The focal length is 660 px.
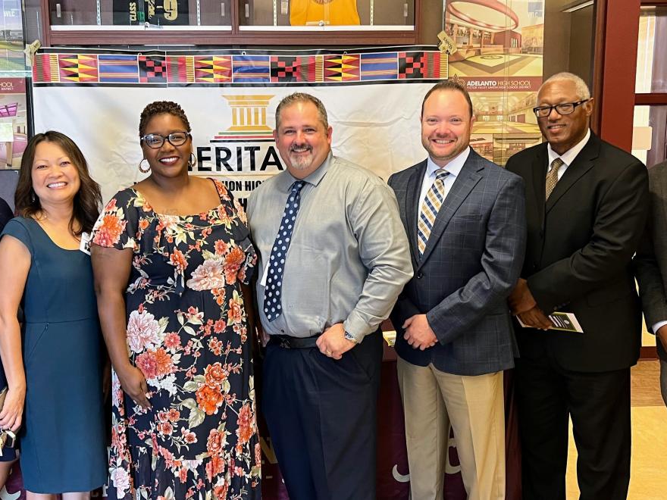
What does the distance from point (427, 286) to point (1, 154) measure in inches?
98.4

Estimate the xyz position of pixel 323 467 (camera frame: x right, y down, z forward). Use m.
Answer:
(-0.03, 0.72, 2.16)

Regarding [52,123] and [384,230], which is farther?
[52,123]

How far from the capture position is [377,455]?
2542mm

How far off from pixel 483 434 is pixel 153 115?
1.52 metres

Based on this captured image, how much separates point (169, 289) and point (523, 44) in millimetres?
2463

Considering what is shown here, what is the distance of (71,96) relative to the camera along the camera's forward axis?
3154 mm

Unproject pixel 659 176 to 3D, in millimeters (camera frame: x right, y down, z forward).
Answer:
(1171, -262, 2347)

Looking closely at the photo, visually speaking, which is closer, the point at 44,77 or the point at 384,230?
the point at 384,230

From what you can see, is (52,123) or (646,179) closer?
(646,179)

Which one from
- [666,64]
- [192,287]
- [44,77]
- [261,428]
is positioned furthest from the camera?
[666,64]

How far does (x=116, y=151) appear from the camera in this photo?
3239 millimetres

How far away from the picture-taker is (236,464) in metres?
2.15

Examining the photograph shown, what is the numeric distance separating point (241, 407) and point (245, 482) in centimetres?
26

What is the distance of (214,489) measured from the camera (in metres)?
2.11

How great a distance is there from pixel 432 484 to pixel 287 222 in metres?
1.10

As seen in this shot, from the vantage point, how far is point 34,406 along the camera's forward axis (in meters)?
2.03

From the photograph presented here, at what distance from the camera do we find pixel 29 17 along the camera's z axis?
3296 millimetres

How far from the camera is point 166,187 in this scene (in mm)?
2091

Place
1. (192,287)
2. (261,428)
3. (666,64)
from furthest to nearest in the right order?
(666,64) → (261,428) → (192,287)

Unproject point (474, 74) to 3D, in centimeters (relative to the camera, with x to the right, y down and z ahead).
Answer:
(76, -94, 352)

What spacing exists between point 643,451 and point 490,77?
2114 millimetres

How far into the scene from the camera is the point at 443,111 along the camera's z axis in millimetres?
2185
